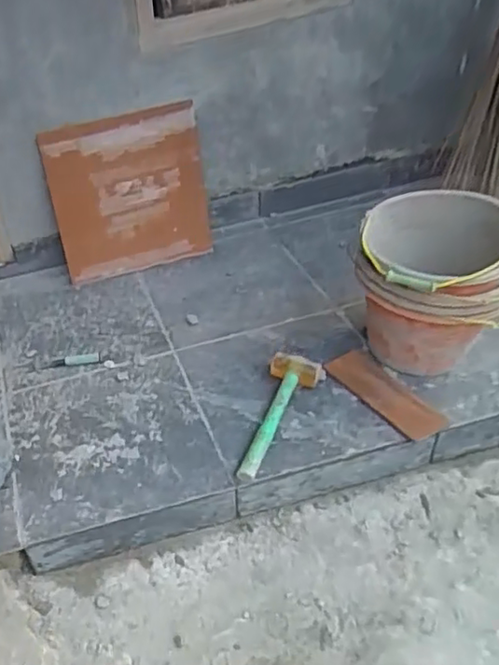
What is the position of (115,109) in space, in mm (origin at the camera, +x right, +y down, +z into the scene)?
(-352, -560, 1520)

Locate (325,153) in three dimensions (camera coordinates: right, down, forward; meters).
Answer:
(0.186, -0.502, 1.834)

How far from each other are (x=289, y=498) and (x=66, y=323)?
2.293ft

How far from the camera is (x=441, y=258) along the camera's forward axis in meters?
1.440

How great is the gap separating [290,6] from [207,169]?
0.421 m

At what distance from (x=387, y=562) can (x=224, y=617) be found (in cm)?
31.5

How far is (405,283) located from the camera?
1151mm

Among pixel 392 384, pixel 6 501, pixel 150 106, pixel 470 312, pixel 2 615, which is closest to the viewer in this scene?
pixel 2 615

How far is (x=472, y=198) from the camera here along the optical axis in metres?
1.350

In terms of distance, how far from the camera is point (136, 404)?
1.282 metres

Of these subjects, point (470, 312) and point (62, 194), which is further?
point (62, 194)

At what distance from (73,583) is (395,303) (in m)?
0.793

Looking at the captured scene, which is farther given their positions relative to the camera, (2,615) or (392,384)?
(392,384)

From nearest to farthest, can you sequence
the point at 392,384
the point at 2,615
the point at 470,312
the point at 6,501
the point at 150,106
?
the point at 2,615 < the point at 6,501 < the point at 470,312 < the point at 392,384 < the point at 150,106

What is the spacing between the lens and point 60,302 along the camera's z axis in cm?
156.5

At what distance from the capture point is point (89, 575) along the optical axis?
1087 mm

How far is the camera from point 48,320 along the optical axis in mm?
1501

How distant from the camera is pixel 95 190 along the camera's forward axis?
5.119 feet

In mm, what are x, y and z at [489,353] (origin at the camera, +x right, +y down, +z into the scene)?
(479, 50, 1432)

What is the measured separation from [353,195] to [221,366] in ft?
2.686

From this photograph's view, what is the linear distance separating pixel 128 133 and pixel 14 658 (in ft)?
3.992

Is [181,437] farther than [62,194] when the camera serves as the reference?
No

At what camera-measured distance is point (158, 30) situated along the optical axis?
58.35 inches
